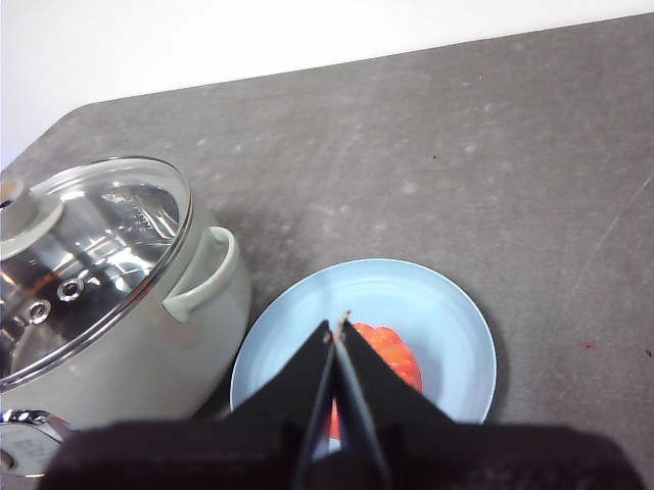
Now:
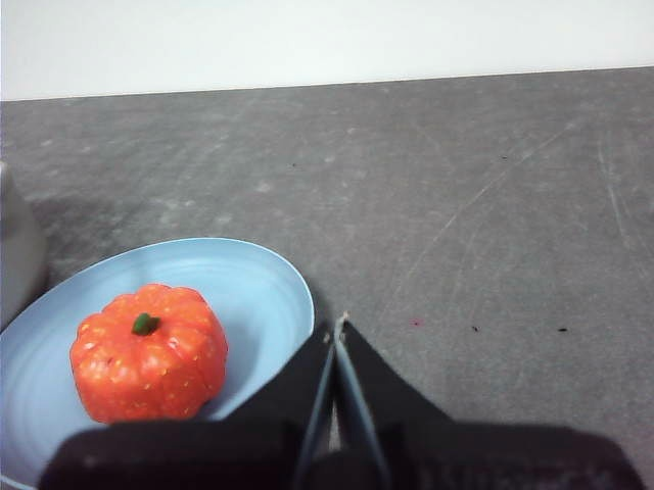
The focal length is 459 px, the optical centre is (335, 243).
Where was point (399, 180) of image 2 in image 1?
[549, 172]
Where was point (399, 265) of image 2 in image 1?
[562, 279]
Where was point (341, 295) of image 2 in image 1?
[509, 313]
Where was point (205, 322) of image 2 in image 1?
[408, 363]
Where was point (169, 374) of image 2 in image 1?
hidden
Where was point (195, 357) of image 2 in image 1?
hidden
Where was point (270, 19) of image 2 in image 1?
out of view
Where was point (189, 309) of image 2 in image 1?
[394, 353]
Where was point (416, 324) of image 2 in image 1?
[588, 346]
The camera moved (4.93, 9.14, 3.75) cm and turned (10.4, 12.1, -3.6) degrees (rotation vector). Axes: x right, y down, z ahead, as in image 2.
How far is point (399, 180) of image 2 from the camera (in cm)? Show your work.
Same point in image 1: (549, 172)
Lens distortion: small
Without the rotation = (549, 172) rotated by (-10.4, -12.1, 3.6) degrees = (440, 268)
Parallax in y = 268 − 180 = 88 px
Pixels from centre = 268 − 243 = 25 px
Depth = (focal length × move down − pixels from centre × move ahead) / parallax = (459 × 9.14 − 25 × 3.75) / 88 = (4195.26 − 93.75) / 88 = 4101.51 / 88 = 46.6 cm
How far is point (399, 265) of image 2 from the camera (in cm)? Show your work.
Same point in image 1: (562, 279)
Lens distortion: small
Without the rotation = (562, 279) rotated by (-10.4, -12.1, 3.6) degrees = (451, 370)
Parallax in y = 370 − 265 = 105 px
Pixels from centre = 370 − 243 = 127 px
Depth = (focal length × move down − pixels from centre × move ahead) / parallax = (459 × 9.14 − 127 × 3.75) / 105 = (4195.26 − 476.25) / 105 = 3719.01 / 105 = 35.4 cm
